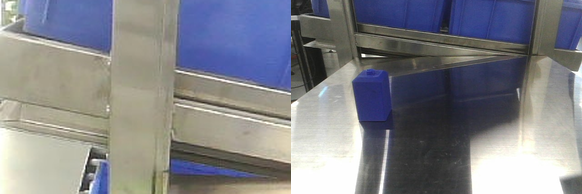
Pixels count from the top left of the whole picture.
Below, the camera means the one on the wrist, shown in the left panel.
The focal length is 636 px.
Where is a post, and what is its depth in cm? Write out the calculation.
Pixel: (140, 95)
Endpoints: (110, 100), (172, 102)
Span in pixels = √((172 − 110)² + (102 − 100)²) = 62 px
True span ≈ 6.2 cm
Distance from the camera = focal length × true span ÷ span in pixels = 636 × 6.2 ÷ 62 = 63.6 cm
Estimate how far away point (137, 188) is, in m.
0.660
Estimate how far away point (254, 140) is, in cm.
66.0
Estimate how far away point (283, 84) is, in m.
0.750
